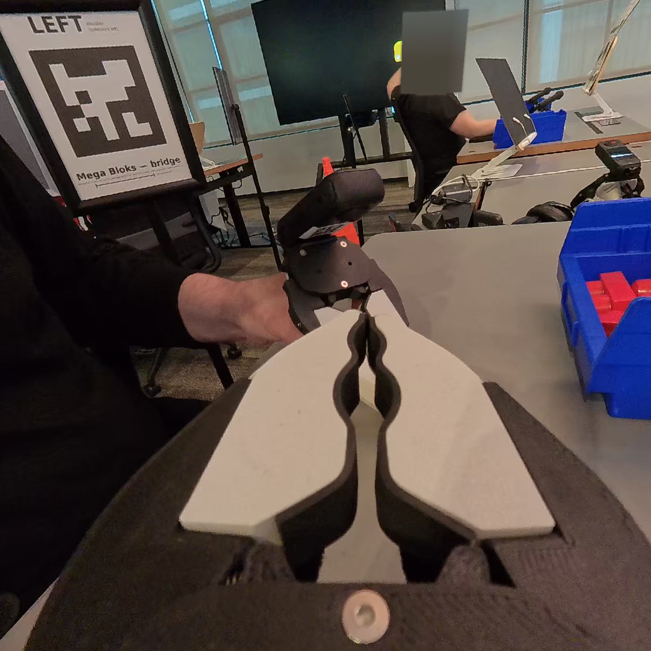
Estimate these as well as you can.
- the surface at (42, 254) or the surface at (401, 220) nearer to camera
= surface at (42, 254)
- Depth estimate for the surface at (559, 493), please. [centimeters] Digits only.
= 6.5
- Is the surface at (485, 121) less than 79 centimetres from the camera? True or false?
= False.
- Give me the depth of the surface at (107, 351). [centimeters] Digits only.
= 46.1
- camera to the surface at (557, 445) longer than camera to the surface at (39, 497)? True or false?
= False.
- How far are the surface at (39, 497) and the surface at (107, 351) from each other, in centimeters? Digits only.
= 22.1
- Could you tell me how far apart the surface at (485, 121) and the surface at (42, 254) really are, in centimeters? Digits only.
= 207.1
